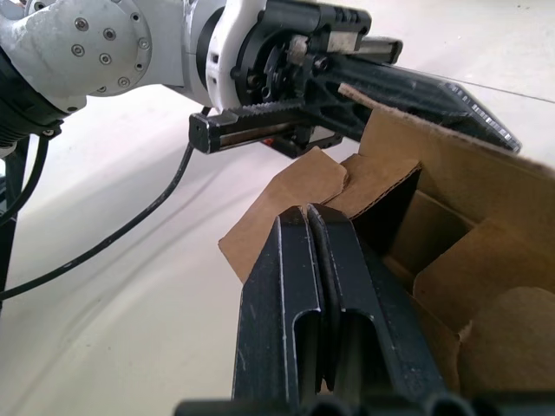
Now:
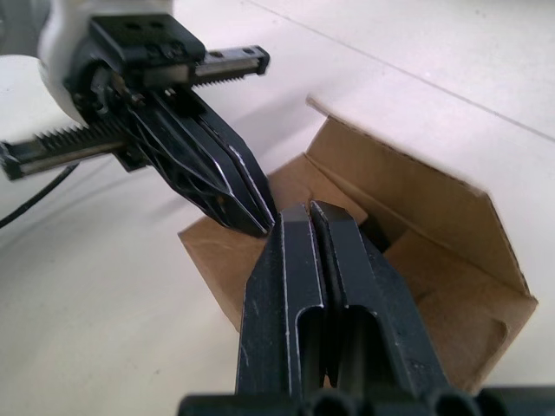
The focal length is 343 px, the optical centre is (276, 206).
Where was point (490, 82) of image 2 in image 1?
[546, 72]
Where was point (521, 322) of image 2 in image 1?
out of view
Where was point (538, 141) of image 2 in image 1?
out of view
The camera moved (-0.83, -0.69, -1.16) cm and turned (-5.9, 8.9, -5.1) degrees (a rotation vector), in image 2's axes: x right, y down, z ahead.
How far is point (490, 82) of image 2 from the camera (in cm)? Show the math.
Match in image 1: (546, 72)
Lens distortion: too large to triangulate
Depth by eye ≈ 28.0 cm
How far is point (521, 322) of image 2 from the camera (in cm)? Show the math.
Match in image 1: out of view, so can't triangulate
Depth by eye ≈ 9.0 cm
